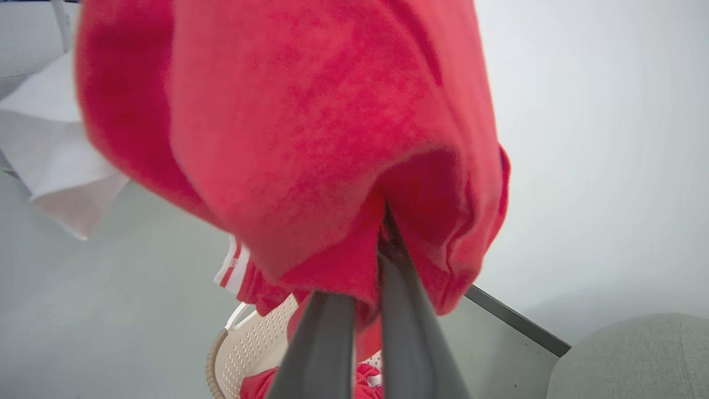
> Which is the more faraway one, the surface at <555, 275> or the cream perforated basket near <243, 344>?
The surface at <555, 275>.
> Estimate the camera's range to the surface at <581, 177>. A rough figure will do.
Approx. 0.40 m.
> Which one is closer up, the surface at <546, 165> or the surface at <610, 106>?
The surface at <610, 106>.
